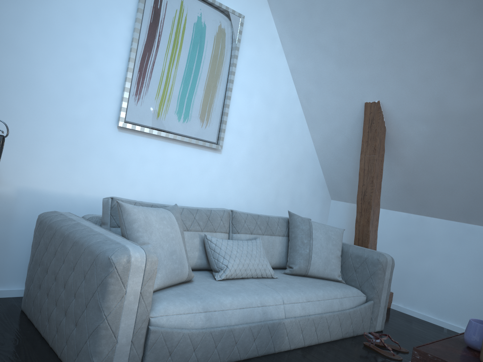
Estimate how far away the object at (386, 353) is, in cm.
281.9
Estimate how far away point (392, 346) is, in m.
2.903
